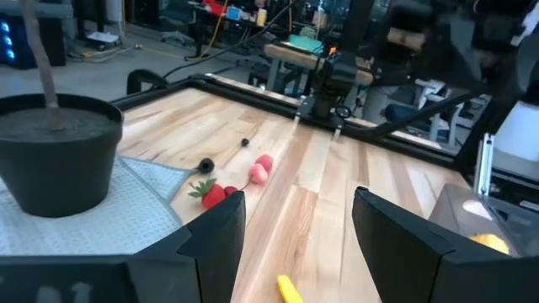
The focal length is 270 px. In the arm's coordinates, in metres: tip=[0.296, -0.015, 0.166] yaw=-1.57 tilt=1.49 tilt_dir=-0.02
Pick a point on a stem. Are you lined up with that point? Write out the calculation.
Stem: pixel (30, 29)
Going straight down, the gripper lands: below the image
Gap right in the image ≈ -0.223 m
Gap up in the image ≈ 0.158 m
Image right, in the arm's axes = (cos(yaw), sin(yaw)) = (cos(-1.57), sin(-1.57)) = (0.001, -1.000)
Image up, in the arm's axes = (-sin(yaw), cos(yaw)) = (1.000, 0.001)
Move = gap right · image right + gap up · image up = -0.223 · (0.001, -1.000) + 0.158 · (1.000, 0.001) = (0.158, 0.223) m
Target = tip + move = (0.296, -0.015) + (0.158, 0.223) = (0.454, 0.208) m
Distance to move = √(0.158² + 0.223²) = 0.273 m
Lined up (within 0.02 m)? 0.273 ≥ 0.02, so no
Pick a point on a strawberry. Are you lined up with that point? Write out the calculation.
Strawberry: pixel (208, 190)
Going straight down, the gripper lands: below the image
Gap right in the image ≈ -0.056 m
Gap up in the image ≈ 0.202 m
Image right, in the arm's axes = (cos(yaw), sin(yaw)) = (cos(-1.57), sin(-1.57)) = (0.001, -1.000)
Image up, in the arm's axes = (-sin(yaw), cos(yaw)) = (1.000, 0.001)
Move = gap right · image right + gap up · image up = -0.056 · (0.001, -1.000) + 0.202 · (1.000, 0.001) = (0.202, 0.056) m
Target = tip + move = (0.296, -0.015) + (0.202, 0.056) = (0.498, 0.041) m
Distance to move = √(0.202² + 0.056²) = 0.210 m
Lined up (within 0.02 m)? 0.210 ≥ 0.02, so no
